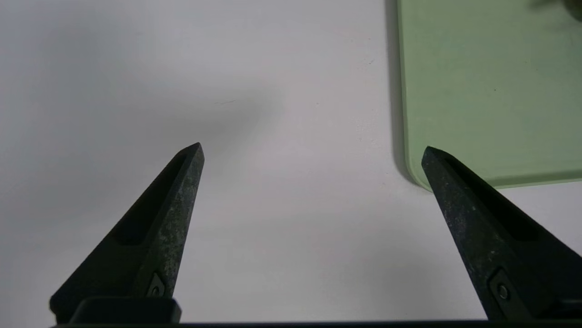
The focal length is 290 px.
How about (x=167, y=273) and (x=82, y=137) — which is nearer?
(x=167, y=273)

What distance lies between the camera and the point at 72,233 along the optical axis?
0.248 m

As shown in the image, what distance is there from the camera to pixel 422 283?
0.270 m

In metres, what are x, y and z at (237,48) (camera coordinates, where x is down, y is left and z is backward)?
(-0.098, 0.045, -0.244)

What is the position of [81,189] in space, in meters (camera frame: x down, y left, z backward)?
(0.020, 0.177, -0.246)

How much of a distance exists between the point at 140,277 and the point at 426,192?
251 mm

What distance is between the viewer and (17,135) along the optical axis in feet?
0.786

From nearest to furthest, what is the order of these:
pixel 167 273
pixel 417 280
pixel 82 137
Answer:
pixel 167 273 < pixel 82 137 < pixel 417 280

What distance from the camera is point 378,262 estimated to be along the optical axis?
0.266 m

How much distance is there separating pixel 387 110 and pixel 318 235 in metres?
0.125

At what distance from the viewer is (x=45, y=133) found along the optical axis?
241 millimetres

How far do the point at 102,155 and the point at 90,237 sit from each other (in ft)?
0.235

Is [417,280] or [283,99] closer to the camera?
[283,99]

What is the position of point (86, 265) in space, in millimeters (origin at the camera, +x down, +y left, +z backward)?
(23, 48, -68)

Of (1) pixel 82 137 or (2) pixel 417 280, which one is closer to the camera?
(1) pixel 82 137

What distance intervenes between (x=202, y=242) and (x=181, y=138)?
9.1 cm

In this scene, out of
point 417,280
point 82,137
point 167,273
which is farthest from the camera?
point 417,280

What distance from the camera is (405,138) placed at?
10.00 inches

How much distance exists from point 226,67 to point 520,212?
0.223m

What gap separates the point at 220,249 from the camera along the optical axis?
25.7 centimetres

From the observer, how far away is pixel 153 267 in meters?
0.074

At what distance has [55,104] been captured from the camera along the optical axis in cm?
23.9

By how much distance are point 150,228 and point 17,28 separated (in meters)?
0.270
